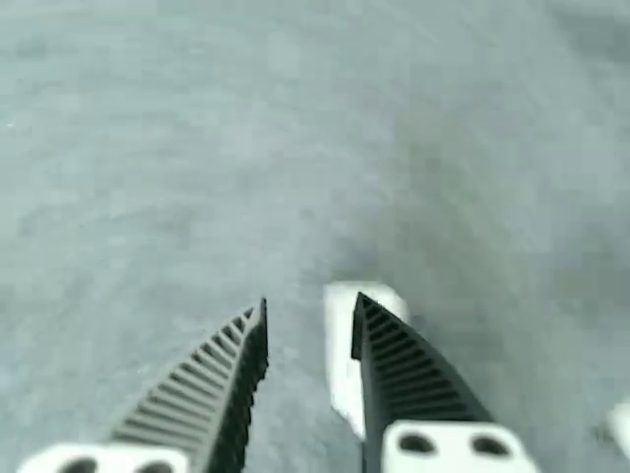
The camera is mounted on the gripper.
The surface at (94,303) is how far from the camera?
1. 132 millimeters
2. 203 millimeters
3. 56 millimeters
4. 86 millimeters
2
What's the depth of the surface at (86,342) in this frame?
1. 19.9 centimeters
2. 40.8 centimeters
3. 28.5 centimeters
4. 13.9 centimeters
1
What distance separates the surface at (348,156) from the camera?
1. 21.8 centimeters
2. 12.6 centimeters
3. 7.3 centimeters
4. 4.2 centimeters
1
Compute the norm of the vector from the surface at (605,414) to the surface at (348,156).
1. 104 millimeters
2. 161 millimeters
2
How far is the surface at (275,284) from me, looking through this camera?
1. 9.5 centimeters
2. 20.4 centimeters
2
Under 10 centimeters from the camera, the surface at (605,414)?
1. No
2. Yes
1
